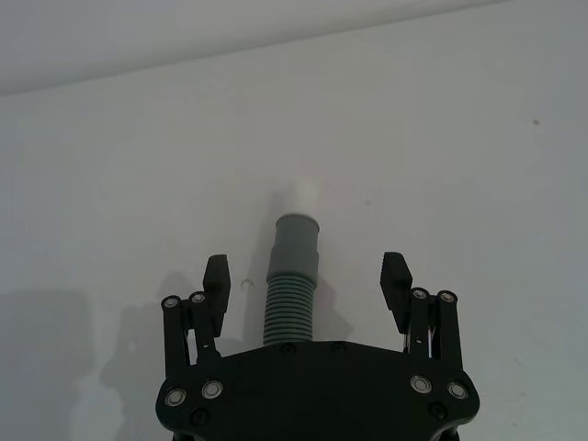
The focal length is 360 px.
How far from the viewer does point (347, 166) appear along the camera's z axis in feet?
0.928

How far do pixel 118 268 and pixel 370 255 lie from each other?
0.536 ft

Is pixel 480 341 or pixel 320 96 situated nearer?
pixel 480 341

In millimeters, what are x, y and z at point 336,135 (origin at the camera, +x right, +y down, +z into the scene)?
(34, -66, 299)

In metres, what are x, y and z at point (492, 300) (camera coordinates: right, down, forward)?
(0.127, 0.055, 0.231)

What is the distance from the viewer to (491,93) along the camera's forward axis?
0.340 metres

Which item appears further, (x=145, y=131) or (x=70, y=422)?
(x=145, y=131)

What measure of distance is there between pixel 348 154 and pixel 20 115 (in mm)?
275

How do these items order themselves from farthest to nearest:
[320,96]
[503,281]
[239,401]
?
[320,96]
[503,281]
[239,401]

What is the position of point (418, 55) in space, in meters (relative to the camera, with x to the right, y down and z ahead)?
(0.124, -0.160, 0.362)

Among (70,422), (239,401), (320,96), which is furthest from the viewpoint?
(320,96)

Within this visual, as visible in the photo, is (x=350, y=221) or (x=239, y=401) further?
(x=350, y=221)

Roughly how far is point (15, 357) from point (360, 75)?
1.090ft

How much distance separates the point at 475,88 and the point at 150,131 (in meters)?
0.297

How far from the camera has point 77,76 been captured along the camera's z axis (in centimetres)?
34.0

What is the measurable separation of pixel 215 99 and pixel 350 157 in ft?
0.415

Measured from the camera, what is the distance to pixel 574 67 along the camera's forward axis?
1.214ft

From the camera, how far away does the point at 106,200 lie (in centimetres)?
25.6

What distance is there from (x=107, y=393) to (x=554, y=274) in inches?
11.35

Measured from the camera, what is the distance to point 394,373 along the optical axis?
0.355 ft

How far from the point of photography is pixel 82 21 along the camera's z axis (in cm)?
30.4

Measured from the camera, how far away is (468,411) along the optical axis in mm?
99

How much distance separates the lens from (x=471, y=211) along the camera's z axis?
268 mm
